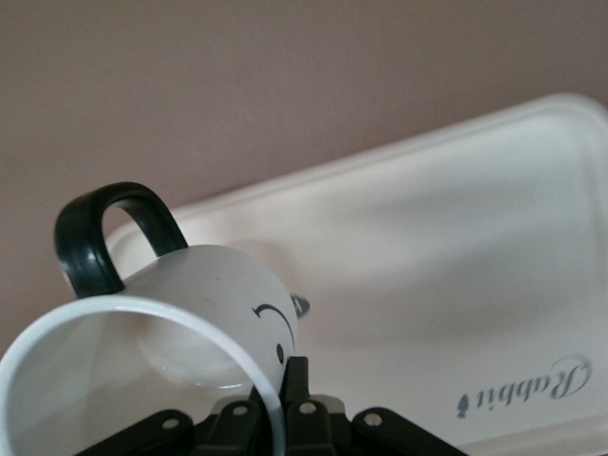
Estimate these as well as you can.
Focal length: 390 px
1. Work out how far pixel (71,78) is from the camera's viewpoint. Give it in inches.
Maybe 9.2in.
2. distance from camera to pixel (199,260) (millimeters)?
Looks like 155mm.
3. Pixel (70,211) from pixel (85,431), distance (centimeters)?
They're about 9.0cm apart.
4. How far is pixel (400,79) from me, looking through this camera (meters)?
I'd say 0.219m.
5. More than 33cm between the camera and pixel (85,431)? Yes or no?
no
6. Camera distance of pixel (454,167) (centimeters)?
Approximately 22.4cm.
